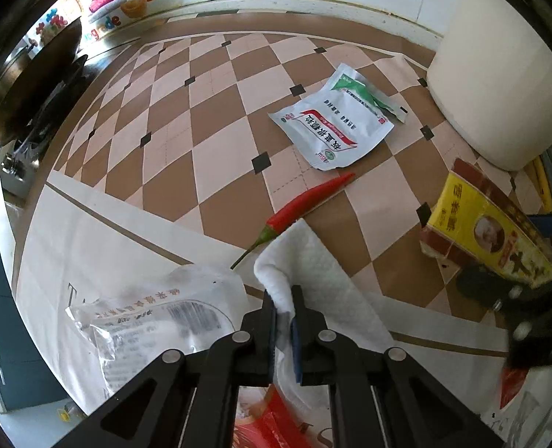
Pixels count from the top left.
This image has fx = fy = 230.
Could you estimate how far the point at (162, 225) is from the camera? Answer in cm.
15.6
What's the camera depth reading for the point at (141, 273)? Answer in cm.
14.6
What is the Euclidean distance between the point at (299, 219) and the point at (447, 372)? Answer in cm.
16.8
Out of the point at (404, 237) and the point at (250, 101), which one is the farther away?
point at (250, 101)
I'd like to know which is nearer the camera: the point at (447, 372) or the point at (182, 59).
point at (447, 372)
